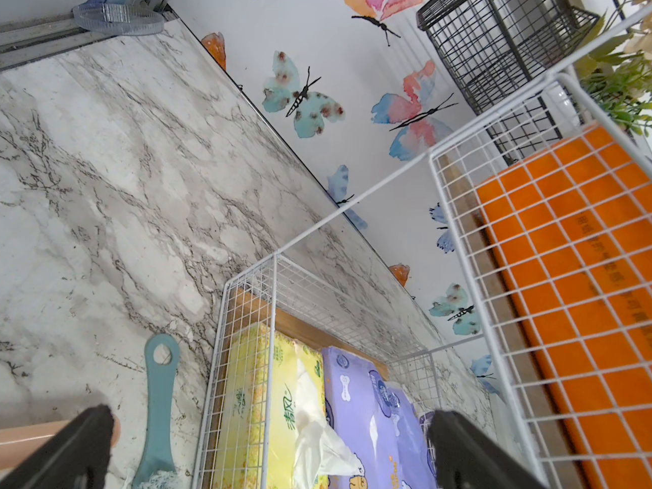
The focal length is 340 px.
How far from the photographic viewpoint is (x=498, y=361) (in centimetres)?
16.4

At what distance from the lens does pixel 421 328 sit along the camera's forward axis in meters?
0.71

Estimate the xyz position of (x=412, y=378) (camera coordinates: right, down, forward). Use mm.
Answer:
(136, 206, 599)

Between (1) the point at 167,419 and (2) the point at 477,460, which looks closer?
(2) the point at 477,460

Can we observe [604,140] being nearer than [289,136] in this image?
Yes

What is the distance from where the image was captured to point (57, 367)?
0.687 ft

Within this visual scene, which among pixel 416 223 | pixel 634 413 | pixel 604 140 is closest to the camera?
pixel 634 413

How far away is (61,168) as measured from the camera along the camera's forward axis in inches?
10.25

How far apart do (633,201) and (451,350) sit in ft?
2.20

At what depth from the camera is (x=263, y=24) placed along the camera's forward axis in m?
0.52

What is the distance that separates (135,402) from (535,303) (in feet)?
0.87

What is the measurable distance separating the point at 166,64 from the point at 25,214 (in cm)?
28.7

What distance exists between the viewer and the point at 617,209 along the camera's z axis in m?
0.17

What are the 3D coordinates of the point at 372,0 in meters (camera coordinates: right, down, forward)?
(0.061, -0.324, 0.488)

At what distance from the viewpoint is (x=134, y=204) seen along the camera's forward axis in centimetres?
30.4

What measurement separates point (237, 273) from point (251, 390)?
14.2 cm

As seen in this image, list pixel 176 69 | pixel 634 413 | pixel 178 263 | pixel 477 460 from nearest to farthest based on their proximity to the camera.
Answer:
pixel 477 460 → pixel 634 413 → pixel 178 263 → pixel 176 69

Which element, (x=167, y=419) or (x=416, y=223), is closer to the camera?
(x=167, y=419)

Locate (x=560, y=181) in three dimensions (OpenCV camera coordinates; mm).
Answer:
(115, -31, 192)

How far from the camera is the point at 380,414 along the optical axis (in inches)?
13.86

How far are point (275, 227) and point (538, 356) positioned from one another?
0.35 m

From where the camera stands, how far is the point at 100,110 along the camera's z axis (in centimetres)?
31.5

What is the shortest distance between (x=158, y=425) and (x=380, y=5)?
549 millimetres
